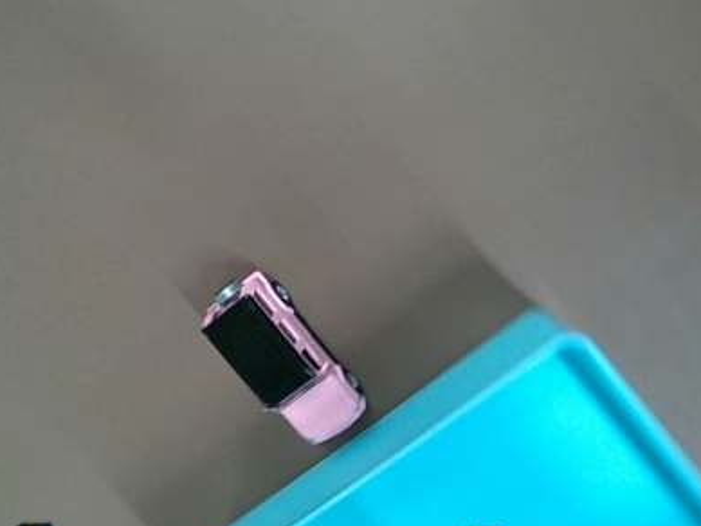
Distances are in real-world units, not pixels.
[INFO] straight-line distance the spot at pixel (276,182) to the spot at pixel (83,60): 14.3 centimetres
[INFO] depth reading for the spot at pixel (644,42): 41.8 centimetres
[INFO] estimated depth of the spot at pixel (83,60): 43.1 centimetres
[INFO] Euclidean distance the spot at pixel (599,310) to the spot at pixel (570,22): 17.7 centimetres
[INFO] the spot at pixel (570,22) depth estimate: 41.8 centimetres
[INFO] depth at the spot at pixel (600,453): 45.2 centimetres
